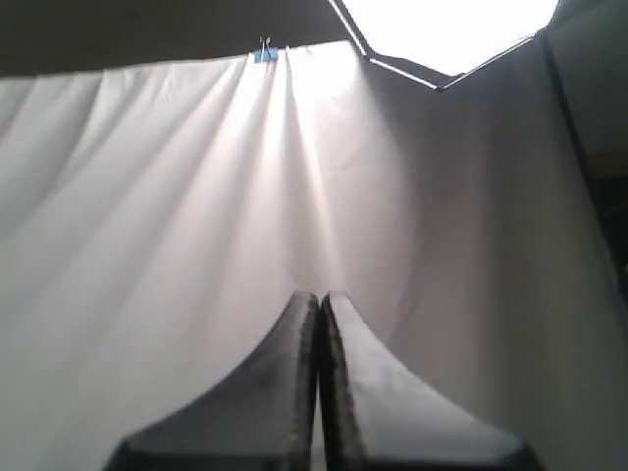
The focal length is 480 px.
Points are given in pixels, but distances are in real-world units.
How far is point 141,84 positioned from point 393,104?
0.430 m

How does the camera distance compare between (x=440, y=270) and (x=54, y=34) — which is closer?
(x=440, y=270)

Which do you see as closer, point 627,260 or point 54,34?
point 627,260

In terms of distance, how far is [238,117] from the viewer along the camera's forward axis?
0.821 metres

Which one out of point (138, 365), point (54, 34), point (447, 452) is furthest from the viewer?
point (54, 34)

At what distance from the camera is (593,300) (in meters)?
0.758

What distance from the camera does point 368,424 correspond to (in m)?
0.060

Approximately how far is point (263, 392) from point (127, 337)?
74.5 cm

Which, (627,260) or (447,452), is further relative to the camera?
(627,260)

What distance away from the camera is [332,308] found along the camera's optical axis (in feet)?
0.342

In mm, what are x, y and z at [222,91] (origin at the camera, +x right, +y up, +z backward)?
(-155, 212, -824)

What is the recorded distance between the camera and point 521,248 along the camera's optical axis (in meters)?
0.773

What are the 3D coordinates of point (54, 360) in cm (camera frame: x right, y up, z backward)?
(-39.3, -21.9, -74.1)

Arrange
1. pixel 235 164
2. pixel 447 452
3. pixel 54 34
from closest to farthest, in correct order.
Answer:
pixel 447 452
pixel 235 164
pixel 54 34

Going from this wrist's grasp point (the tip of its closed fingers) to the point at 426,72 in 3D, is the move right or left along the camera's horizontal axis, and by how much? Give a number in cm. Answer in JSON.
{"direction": "right", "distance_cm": 16.1}

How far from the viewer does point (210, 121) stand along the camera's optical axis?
0.816m

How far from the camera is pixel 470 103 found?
82.3 centimetres

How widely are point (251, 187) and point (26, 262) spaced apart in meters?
0.373

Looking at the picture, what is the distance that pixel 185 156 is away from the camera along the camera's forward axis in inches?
31.78

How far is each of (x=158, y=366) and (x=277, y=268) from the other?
23.1cm

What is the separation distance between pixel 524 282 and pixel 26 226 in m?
0.799

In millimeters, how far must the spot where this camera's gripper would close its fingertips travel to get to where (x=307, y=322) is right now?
27

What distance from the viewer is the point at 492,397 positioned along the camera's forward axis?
0.739 metres

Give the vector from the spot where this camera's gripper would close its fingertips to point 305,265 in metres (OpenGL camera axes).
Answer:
(-0.013, -0.044, -0.640)

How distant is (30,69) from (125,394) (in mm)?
938

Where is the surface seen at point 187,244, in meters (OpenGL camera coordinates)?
(-0.202, -0.046, -0.782)

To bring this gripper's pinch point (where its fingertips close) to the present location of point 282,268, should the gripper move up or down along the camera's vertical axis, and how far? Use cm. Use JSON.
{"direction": "down", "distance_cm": 4.9}
